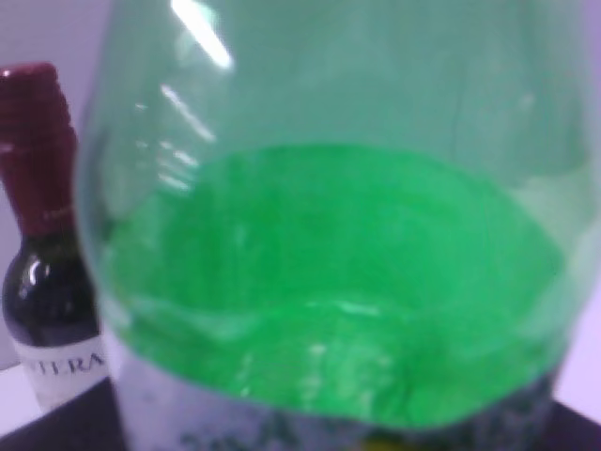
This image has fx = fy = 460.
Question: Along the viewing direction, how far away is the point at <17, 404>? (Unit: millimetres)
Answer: 285 millimetres

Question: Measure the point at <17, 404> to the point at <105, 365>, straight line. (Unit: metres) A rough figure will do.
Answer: 0.13 metres

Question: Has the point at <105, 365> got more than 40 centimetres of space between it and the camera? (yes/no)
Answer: no

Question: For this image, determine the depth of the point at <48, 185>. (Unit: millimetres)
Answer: 179 millimetres

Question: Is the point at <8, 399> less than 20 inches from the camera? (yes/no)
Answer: yes

